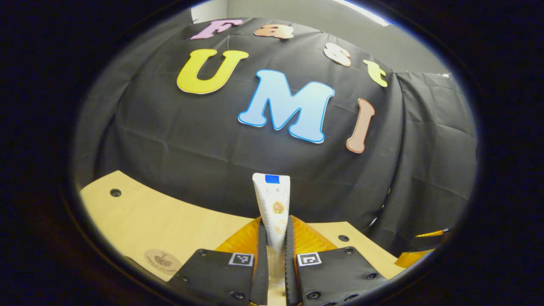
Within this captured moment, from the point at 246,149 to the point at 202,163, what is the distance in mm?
217

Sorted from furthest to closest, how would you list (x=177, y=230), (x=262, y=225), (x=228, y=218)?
(x=228, y=218) > (x=177, y=230) > (x=262, y=225)

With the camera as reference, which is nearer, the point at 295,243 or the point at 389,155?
the point at 295,243

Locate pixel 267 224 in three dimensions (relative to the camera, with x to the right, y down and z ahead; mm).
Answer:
(-5, 69, 109)

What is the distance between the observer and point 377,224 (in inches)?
25.34

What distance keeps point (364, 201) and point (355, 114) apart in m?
0.674

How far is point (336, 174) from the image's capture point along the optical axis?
27.00 inches

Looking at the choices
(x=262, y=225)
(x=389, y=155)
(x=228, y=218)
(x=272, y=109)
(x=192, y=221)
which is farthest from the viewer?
(x=389, y=155)

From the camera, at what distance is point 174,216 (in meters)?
0.336

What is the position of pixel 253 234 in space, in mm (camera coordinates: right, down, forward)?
(-17, 75, 98)

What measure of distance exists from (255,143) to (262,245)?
0.544 m

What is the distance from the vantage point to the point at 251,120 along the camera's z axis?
23.06 inches

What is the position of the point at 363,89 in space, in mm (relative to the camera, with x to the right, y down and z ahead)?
(582, -495, 630)

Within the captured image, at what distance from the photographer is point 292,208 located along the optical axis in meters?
0.658

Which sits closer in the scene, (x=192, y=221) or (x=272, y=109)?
(x=192, y=221)

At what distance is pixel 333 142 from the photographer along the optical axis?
0.653 metres

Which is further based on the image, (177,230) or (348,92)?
(348,92)

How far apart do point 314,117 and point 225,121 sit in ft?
1.373

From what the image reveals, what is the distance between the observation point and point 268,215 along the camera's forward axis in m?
0.112

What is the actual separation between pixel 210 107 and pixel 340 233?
0.891 m

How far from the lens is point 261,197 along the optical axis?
119 millimetres

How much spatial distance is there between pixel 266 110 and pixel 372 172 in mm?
795

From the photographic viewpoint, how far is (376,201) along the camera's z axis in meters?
0.771
